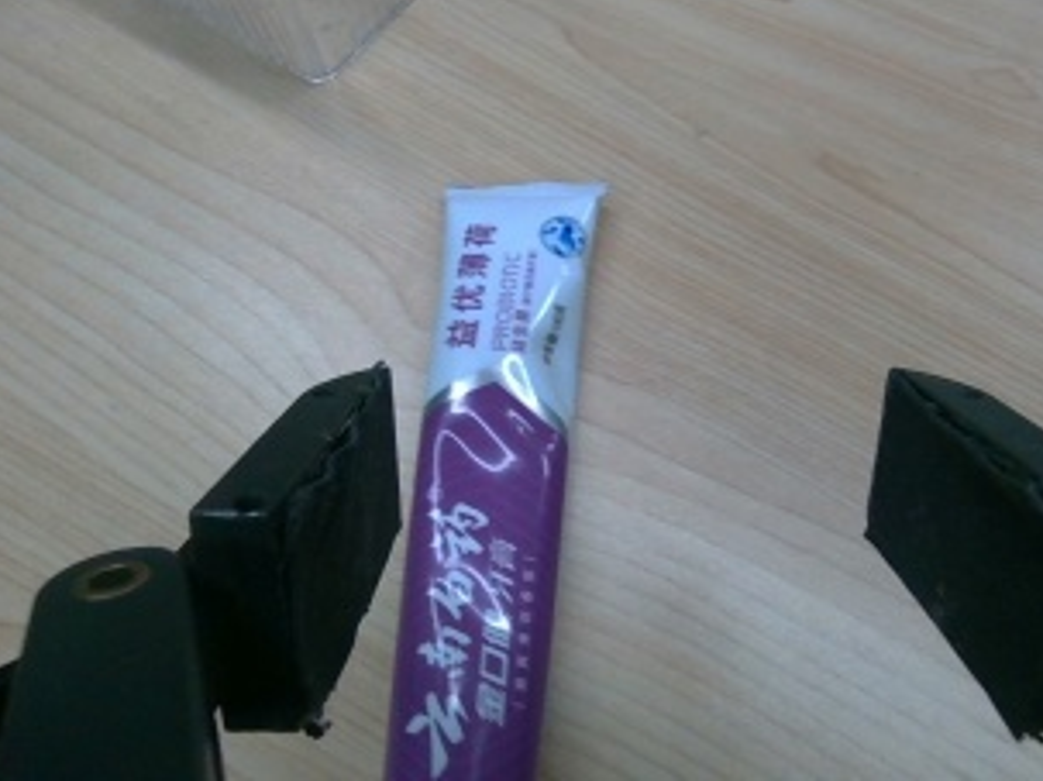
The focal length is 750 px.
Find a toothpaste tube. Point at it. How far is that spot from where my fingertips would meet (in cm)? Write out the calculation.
Where the fingertips would meet: at (632, 411), depth ≈ 11.2 cm
Toothpaste tube: at (490, 524), depth ≈ 16.5 cm
Ahead = object depth - fingertip depth = 16.5 - 11.2 = 5.3 cm
Right of the fingertips ≈ -2.7 cm
Down from the fingertips ≈ 2.8 cm
Distance = √(ahead² + right² + down²) = √(5.3² + (-2.7)² + 2.8²) = 6.6 cm
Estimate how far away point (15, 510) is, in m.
0.185
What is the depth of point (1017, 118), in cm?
23.0
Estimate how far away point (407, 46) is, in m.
0.239
